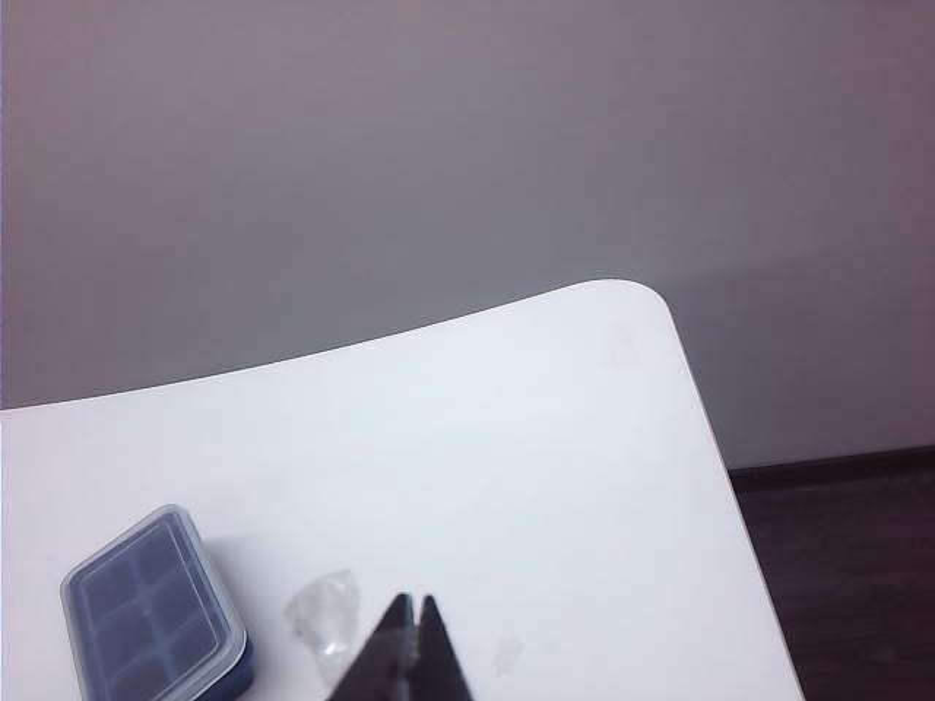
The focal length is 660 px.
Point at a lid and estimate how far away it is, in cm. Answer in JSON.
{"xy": [157, 631], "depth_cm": 31.7}
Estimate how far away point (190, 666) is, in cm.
29.9
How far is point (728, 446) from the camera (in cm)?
107.7
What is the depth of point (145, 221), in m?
0.745
